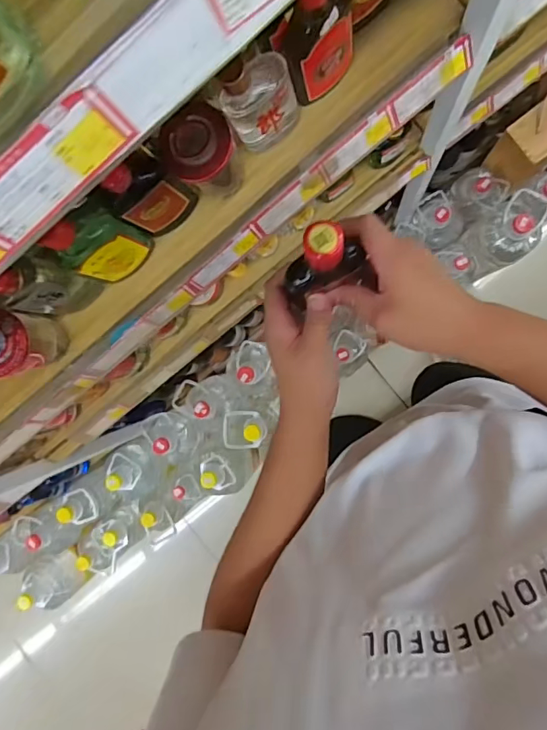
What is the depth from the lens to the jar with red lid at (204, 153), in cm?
45.7
